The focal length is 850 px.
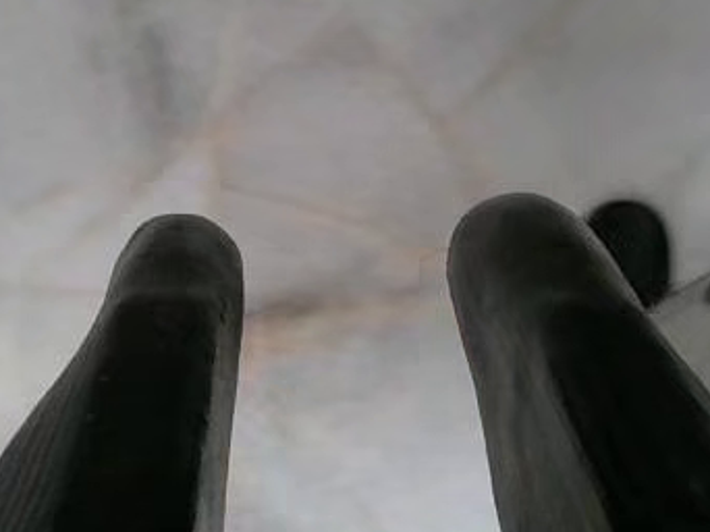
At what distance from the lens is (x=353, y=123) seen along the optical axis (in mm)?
624

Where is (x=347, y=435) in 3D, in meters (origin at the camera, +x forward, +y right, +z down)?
(0.650, -0.007, 0.127)

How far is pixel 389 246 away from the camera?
2.074 feet

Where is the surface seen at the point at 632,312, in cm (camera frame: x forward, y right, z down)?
(8.0, 2.5, 0.4)

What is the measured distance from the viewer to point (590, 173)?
24.48 inches

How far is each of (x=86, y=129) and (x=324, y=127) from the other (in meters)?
0.18

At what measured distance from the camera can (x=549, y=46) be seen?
0.61 metres

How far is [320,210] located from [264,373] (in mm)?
130

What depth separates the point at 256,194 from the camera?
0.63 m

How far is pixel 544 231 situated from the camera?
94 millimetres

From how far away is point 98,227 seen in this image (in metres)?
0.64

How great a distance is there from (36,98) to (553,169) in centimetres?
39.4

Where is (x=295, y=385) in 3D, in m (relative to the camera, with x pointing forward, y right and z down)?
(0.647, -0.046, 0.090)

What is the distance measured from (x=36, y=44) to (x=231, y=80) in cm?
15.7

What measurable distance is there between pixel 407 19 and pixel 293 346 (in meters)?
0.26

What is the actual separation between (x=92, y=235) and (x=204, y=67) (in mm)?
156

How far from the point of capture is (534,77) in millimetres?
616

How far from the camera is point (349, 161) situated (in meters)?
0.63
